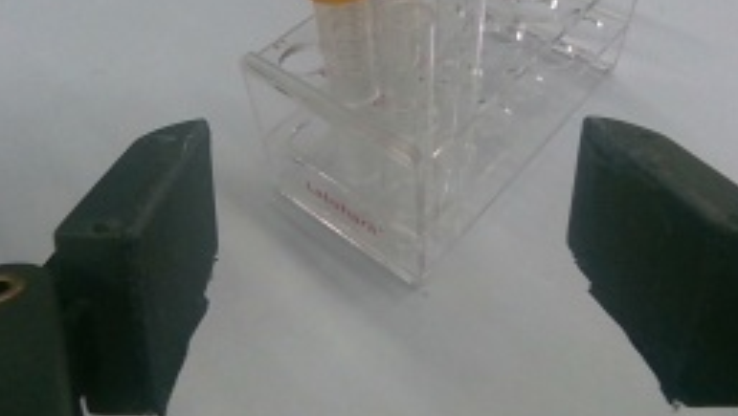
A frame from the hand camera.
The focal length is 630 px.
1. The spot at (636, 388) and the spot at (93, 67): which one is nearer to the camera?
spot at (636, 388)
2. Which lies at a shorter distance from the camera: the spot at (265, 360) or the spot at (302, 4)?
spot at (265, 360)
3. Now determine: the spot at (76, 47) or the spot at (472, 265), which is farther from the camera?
spot at (76, 47)
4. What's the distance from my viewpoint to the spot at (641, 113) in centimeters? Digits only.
28.6
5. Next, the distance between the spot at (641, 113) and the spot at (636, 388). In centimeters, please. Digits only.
13.2
